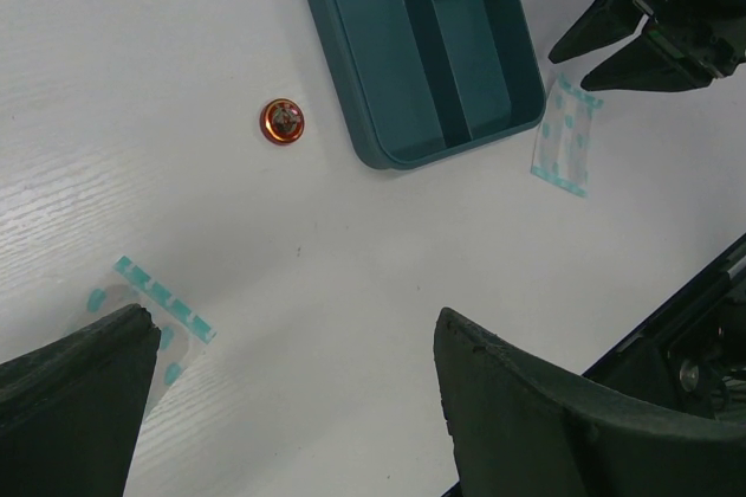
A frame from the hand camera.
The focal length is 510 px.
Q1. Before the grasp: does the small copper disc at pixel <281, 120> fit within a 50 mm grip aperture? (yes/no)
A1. Yes

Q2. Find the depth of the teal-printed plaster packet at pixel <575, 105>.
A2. Close to 42.0 cm.

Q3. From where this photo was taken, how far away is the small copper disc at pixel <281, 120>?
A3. It's 29.6 cm away.

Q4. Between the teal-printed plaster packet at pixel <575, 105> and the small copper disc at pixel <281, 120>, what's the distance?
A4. I'd say 27.0 cm.

